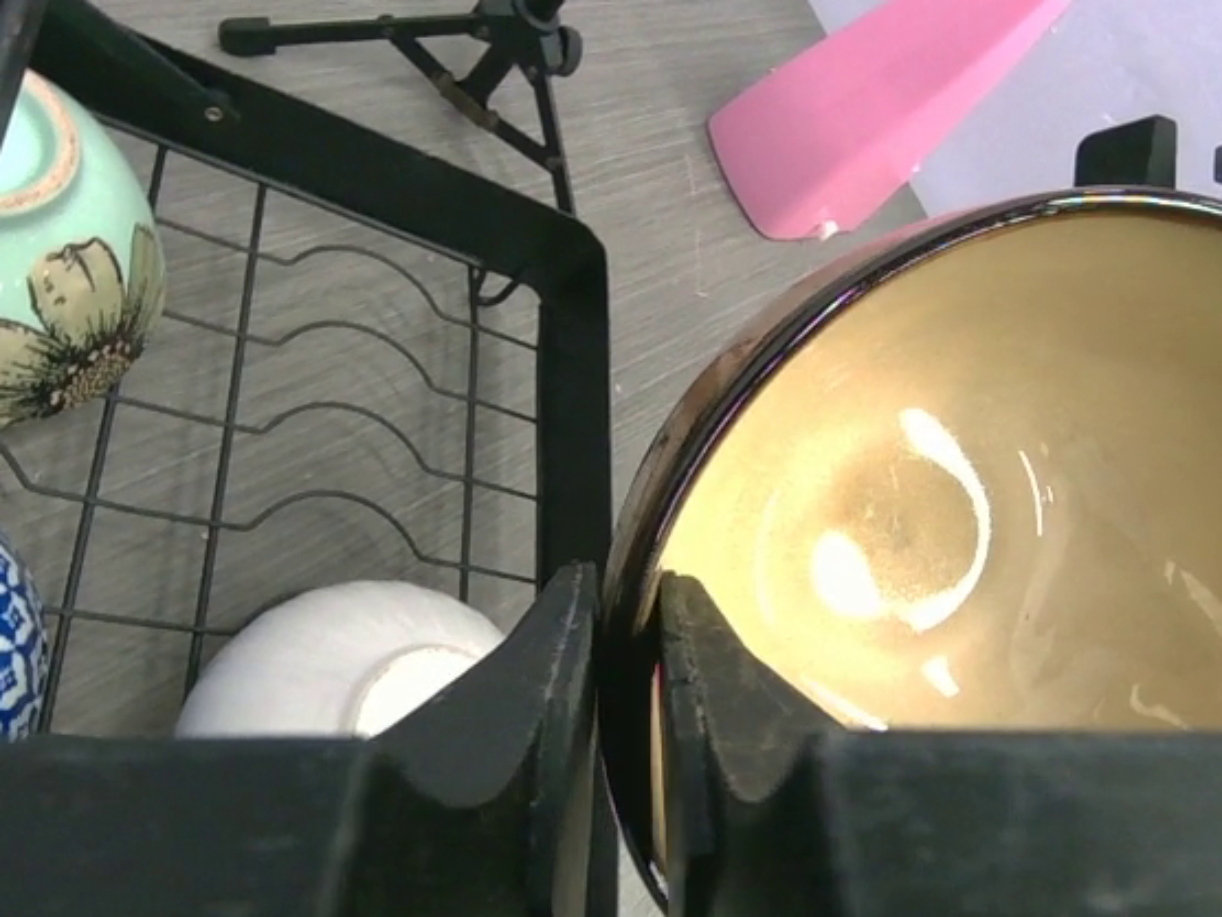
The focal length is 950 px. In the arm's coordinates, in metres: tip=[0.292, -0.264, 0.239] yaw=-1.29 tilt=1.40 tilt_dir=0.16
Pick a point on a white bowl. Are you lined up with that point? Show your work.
White bowl: pixel (352, 652)
Spot straight below the gripper: (621, 589)
Gap right in the image ≈ 0.007 m (as if seen from straight overhead; perspective puts the point's pixel left of the landing spot)
Gap up in the image ≈ 0.028 m (as if seen from straight overhead; perspective puts the point's pixel below the landing spot)
Image right, in the arm's axes = (cos(yaw), sin(yaw)) = (cos(-1.29), sin(-1.29)) = (0.277, -0.961)
Image up, in the arm's axes = (-sin(yaw), cos(yaw)) = (0.961, 0.277)
Move = gap right · image right + gap up · image up = 0.007 · (0.277, -0.961) + 0.028 · (0.961, 0.277) = (0.029, 0.001) m
Target = tip + move = (0.292, -0.264) + (0.029, 0.001) = (0.321, -0.263) m
Length of the move = √(0.029² + 0.001²) = 0.029 m
Lined up (within 0.02 m)? 0.029 ≥ 0.02, so no
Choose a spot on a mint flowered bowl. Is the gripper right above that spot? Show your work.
Mint flowered bowl: pixel (56, 311)
Spot straight below the gripper: (621, 589)
Gap right in the image ≈ -0.089 m
Gap up in the image ≈ 0.112 m
Image right, in the arm's axes = (cos(yaw), sin(yaw)) = (cos(-1.29), sin(-1.29)) = (0.277, -0.961)
Image up, in the arm's axes = (-sin(yaw), cos(yaw)) = (0.961, 0.277)
Move = gap right · image right + gap up · image up = -0.089 · (0.277, -0.961) + 0.112 · (0.961, 0.277) = (0.083, 0.117) m
Target = tip + move = (0.292, -0.264) + (0.083, 0.117) = (0.375, -0.147) m
Length of the move = √(0.083² + 0.117²) = 0.143 m
Lined up (within 0.02 m)? 0.143 ≥ 0.02, so no
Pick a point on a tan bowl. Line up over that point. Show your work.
Tan bowl: pixel (1040, 469)
Spot straight below the gripper: (621, 589)
Gap right in the image ≈ 0.060 m
Gap up in the image ≈ 0.022 m
Image right, in the arm's axes = (cos(yaw), sin(yaw)) = (cos(-1.29), sin(-1.29)) = (0.277, -0.961)
Image up, in the arm's axes = (-sin(yaw), cos(yaw)) = (0.961, 0.277)
Move = gap right · image right + gap up · image up = 0.060 · (0.277, -0.961) + 0.022 · (0.961, 0.277) = (0.038, -0.052) m
Target = tip + move = (0.292, -0.264) + (0.038, -0.052) = (0.330, -0.316) m
Length of the move = √(0.038² + (-0.052)²) = 0.064 m
Already lined up (within 0.02 m)? 0.064 ≥ 0.02, so no
